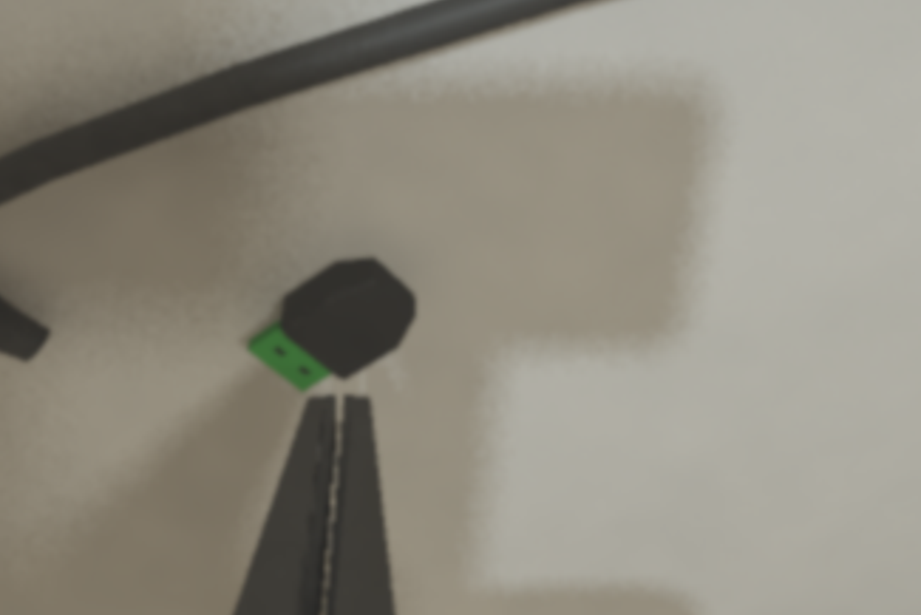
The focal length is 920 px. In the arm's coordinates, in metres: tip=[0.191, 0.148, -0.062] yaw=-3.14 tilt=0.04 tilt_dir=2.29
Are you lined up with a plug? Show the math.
Plug: pixel (338, 324)
Going straight down, the gripper lands at: (345, 316)
Offset right in the picture ≈ -0.001 m
Offset up in the picture ≈ -0.001 m
Picture right, in the arm's axes = (cos(yaw), sin(yaw)) = (cos(-3.14), sin(-3.14)) = (-1.000, -0.002)
Picture up, in the arm's axes = (-sin(yaw), cos(yaw)) = (0.002, -1.000)
Move = offset right × picture right + offset up × picture up = -0.001 × (-1.000, -0.002) + (-0.001) × (0.002, -1.000) = (0.001, 0.001) m
New position = tip + move = (0.191, 0.148) + (0.001, 0.001) = (0.192, 0.149) m
Distance to move = √(0.001² + 0.001²) = 0.001 m
Lined up (within 0.02 m)? 0.001 < 0.02, so yes
